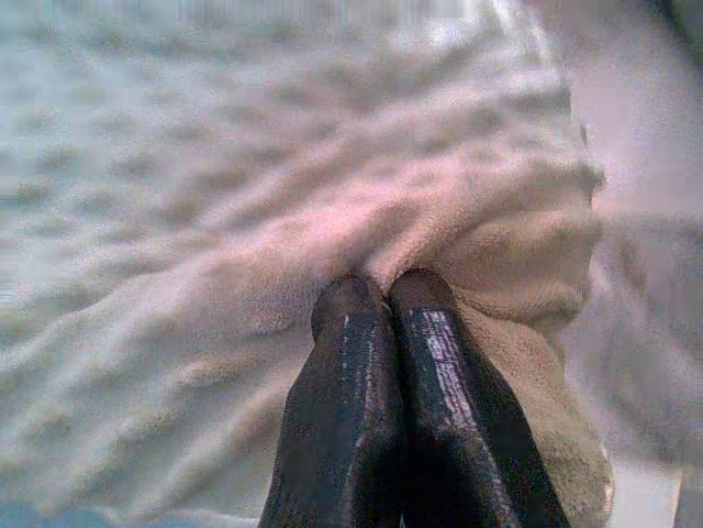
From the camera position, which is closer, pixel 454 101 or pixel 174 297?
pixel 174 297

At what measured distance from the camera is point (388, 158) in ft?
0.430

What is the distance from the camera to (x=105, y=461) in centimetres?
10.4

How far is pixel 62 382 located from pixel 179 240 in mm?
44

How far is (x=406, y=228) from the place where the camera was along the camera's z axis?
102mm

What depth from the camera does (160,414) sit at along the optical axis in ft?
0.333

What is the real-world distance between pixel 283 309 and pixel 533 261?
6.5 centimetres

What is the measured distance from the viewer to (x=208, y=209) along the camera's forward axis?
0.416 ft

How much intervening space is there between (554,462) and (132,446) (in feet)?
0.300

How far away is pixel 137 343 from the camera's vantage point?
103mm

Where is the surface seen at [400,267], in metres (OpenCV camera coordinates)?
(0.010, 0.002, 0.099)

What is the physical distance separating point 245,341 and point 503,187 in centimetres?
8.5

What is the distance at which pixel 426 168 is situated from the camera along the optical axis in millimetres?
126

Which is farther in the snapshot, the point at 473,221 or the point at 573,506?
the point at 473,221

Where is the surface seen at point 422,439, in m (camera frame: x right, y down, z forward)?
(0.009, 0.023, 0.058)

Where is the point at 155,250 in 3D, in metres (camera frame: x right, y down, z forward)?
(-0.053, -0.002, 0.120)

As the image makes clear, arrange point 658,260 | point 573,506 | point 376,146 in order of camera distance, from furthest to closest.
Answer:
1. point 658,260
2. point 376,146
3. point 573,506

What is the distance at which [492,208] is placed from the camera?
4.82 inches

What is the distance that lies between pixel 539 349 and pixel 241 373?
6.9 centimetres

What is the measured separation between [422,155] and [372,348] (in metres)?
0.080

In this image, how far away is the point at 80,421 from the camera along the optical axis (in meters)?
0.106

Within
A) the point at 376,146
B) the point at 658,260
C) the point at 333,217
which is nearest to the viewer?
the point at 333,217

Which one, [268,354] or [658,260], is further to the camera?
[658,260]
